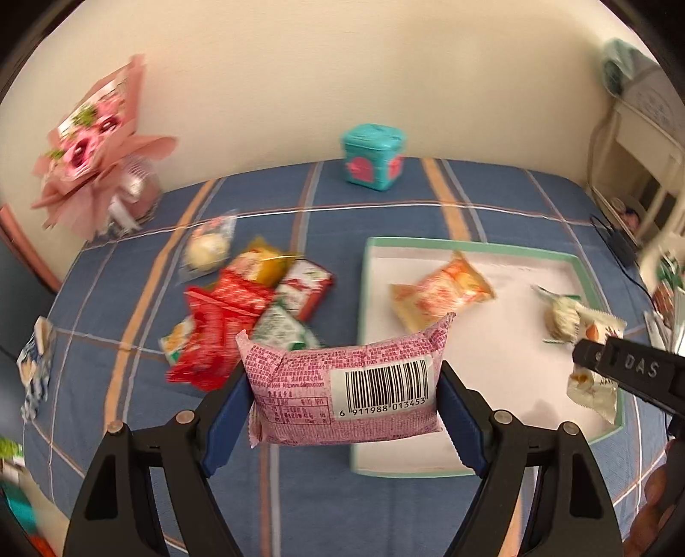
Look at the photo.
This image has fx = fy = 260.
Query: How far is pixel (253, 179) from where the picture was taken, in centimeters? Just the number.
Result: 43.1
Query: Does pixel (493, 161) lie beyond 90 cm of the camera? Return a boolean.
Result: false
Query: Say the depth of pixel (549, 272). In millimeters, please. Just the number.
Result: 264
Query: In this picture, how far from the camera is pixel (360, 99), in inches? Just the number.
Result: 14.8
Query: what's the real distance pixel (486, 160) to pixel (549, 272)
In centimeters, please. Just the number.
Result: 30.3
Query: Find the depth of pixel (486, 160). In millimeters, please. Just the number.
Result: 434
